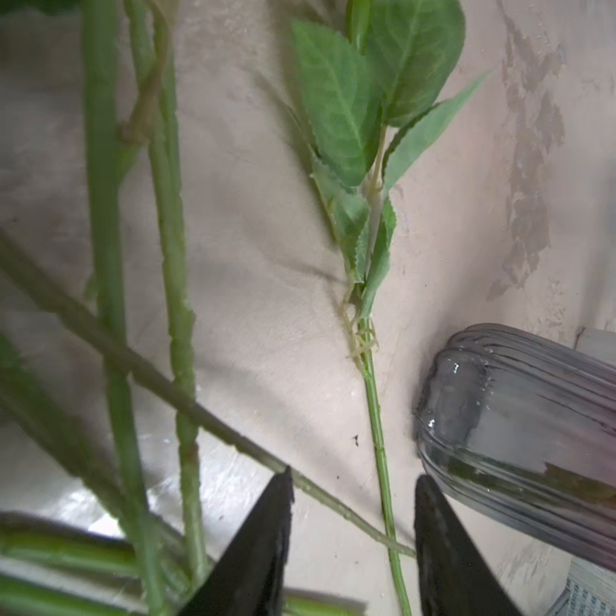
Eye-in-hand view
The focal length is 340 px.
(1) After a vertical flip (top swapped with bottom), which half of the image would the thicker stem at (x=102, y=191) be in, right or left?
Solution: left
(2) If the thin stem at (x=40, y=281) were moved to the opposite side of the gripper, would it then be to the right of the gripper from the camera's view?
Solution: yes
